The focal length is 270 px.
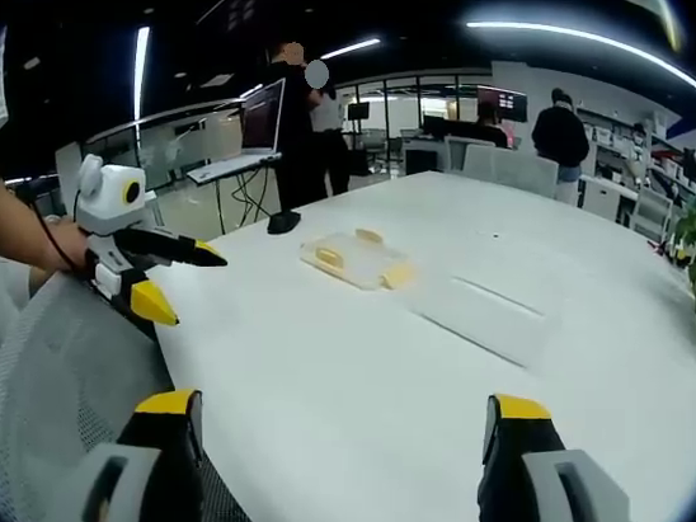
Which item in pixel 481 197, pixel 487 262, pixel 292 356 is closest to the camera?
pixel 292 356

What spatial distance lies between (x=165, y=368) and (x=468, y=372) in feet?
1.10

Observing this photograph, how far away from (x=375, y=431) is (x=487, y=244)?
409mm

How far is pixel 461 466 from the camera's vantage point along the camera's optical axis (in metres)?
0.14

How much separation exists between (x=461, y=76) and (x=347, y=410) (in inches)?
207.34

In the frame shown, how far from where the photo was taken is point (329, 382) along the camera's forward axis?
233mm

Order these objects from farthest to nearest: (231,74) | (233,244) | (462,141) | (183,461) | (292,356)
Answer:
1. (231,74)
2. (462,141)
3. (233,244)
4. (292,356)
5. (183,461)

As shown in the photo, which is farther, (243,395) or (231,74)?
(231,74)

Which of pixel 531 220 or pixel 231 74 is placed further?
pixel 231 74

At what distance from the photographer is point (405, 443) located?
0.17 metres

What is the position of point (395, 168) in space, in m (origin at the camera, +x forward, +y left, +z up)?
(4.490, -0.848, 1.641)

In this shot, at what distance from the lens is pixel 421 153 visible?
342.0 centimetres

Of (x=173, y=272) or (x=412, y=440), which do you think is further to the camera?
(x=173, y=272)

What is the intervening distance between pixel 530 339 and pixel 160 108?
230.17 inches

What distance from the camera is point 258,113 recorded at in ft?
2.63

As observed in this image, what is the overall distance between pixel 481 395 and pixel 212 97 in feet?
18.90

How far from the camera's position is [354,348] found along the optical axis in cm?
27.1

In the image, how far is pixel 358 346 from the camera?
27.5 centimetres

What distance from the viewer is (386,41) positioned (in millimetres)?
3820

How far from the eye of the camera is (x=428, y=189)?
0.84m

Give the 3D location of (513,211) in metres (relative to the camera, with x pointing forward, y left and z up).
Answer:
(0.634, -0.462, 0.139)

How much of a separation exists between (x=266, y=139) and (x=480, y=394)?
2.756 ft

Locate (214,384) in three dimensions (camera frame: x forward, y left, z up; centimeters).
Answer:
(22.8, 13.6, -12.6)
